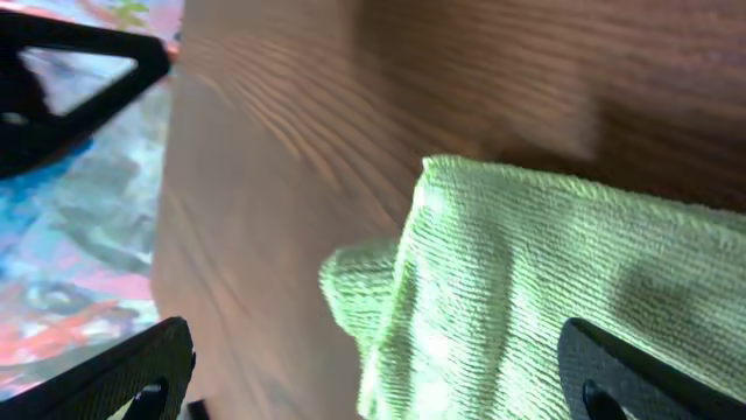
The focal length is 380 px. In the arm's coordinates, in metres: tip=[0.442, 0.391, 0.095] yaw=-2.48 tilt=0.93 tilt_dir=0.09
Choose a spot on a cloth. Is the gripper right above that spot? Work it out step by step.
Cloth: at (529, 249)
Spot straight below the gripper: (484, 312)
Gap right in the picture ≈ 0.013 m
Gap up in the picture ≈ 0.022 m
Picture right, in the arm's axes = (cos(yaw), sin(yaw)) = (cos(-2.48), sin(-2.48)) = (-0.789, -0.614)
Picture up, in the arm's axes = (-sin(yaw), cos(yaw)) = (0.614, -0.789)
Move = gap right · picture right + gap up · picture up = 0.013 · (-0.789, -0.614) + 0.022 · (0.614, -0.789) = (0.003, -0.025) m
Target = tip + move = (0.442, 0.391) + (0.003, -0.025) = (0.445, 0.366) m
Distance to move = √(0.003² + (-0.025)²) = 0.025 m
Lined up (within 0.02 m)? 0.025 ≥ 0.02, so no
